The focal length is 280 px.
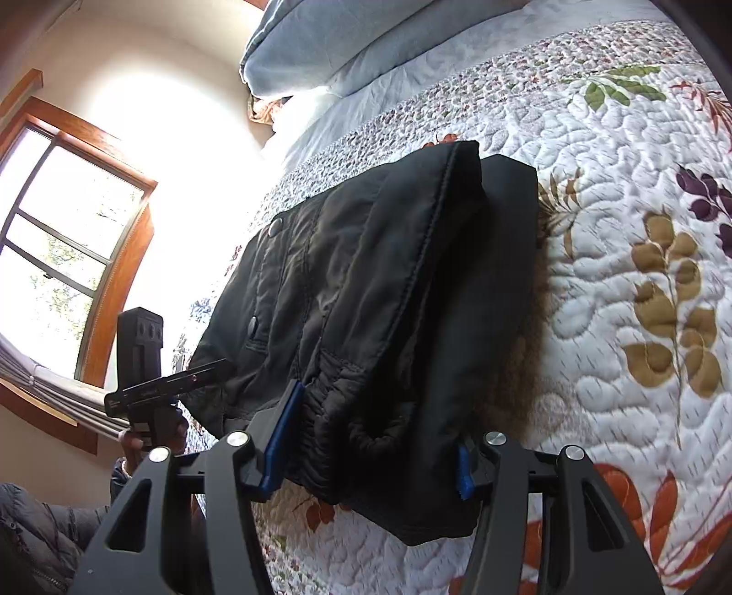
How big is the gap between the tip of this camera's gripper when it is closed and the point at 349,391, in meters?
0.034

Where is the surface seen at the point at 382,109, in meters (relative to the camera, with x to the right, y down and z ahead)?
(0.036, -0.402, 0.452)

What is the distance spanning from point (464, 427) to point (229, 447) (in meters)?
0.078

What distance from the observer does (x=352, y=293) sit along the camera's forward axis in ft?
0.363

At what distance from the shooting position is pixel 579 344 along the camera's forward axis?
0.105 metres

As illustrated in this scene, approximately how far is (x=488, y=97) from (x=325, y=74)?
2.139ft

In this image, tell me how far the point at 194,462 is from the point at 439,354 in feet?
0.301

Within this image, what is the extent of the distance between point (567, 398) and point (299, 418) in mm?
120

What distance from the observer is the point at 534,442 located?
0.104 meters

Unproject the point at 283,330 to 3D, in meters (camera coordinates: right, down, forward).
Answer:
(-0.044, 0.010, 0.148)

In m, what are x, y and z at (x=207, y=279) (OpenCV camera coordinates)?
(-0.530, -0.108, 0.836)

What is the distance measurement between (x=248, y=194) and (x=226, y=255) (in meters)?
0.358

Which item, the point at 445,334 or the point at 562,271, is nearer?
the point at 445,334

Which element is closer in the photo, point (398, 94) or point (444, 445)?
point (444, 445)

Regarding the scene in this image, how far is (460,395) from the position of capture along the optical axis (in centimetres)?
9.0

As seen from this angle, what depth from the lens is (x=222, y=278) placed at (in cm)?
68.8

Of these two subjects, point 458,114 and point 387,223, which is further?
point 458,114

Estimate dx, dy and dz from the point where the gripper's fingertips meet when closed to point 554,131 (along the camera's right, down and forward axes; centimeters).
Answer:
(15.2, -18.2, 2.3)

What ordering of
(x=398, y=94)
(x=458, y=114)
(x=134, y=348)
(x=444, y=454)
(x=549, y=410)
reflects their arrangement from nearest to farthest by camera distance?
(x=444, y=454)
(x=549, y=410)
(x=134, y=348)
(x=458, y=114)
(x=398, y=94)

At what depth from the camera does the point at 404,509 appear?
9.1cm

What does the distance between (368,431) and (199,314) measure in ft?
2.531

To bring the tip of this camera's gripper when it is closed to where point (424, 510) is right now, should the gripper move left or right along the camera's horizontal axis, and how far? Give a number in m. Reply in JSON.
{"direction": "right", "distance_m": 0.022}

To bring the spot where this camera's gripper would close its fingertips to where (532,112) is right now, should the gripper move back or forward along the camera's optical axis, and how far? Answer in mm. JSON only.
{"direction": "forward", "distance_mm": 46}

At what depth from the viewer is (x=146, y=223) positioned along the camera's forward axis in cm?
118.1

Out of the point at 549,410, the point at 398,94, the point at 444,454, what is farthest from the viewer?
the point at 398,94

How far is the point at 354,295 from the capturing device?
0.110m

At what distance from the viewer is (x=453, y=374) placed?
94 mm
